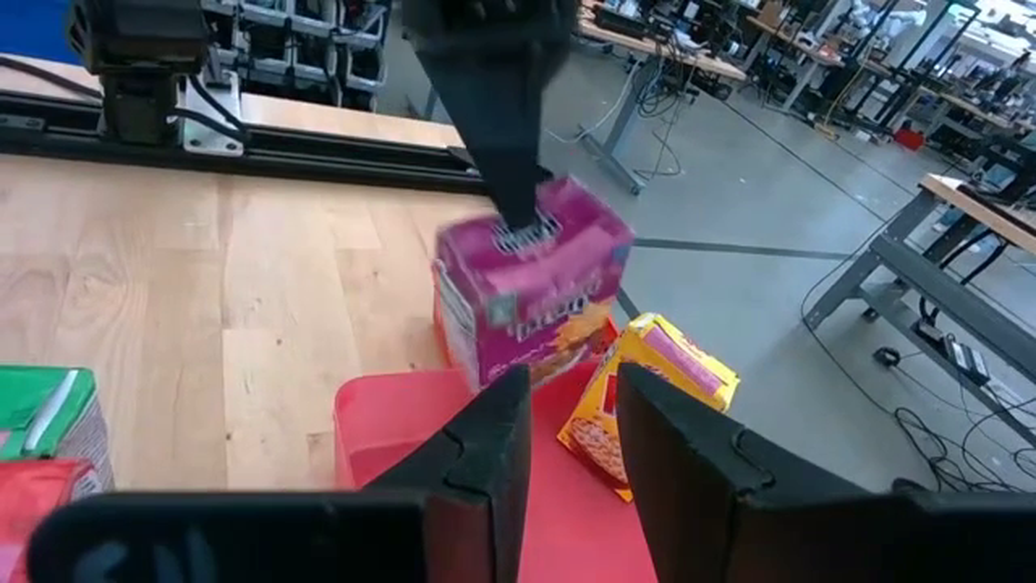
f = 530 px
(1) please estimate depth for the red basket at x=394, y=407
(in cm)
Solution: 33.9 centimeters
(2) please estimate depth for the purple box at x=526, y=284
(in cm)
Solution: 20.0 centimeters
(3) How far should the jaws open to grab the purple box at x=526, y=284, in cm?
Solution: 8.7 centimeters
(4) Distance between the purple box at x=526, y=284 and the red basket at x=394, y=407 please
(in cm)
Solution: 17.9 centimeters
